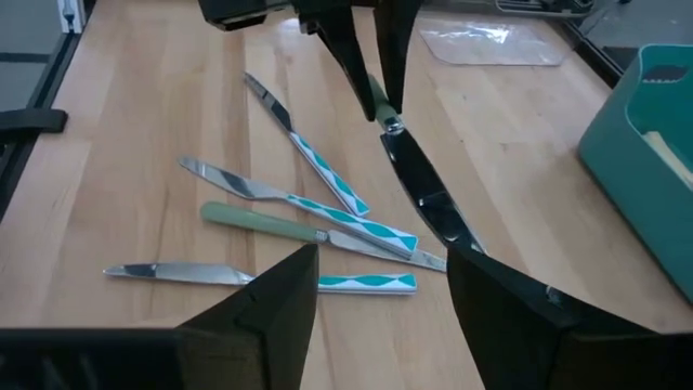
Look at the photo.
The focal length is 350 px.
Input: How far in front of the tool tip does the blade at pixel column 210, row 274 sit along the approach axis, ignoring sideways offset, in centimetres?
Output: 12.3
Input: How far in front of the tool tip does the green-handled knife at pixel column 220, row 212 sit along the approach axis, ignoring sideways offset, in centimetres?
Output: 16.1
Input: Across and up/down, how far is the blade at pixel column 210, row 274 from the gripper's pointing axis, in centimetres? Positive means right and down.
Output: [-11.1, 8.7]
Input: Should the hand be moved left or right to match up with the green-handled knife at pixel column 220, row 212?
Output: left
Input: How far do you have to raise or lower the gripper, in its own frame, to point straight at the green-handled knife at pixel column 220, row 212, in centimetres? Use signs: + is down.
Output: 5.5
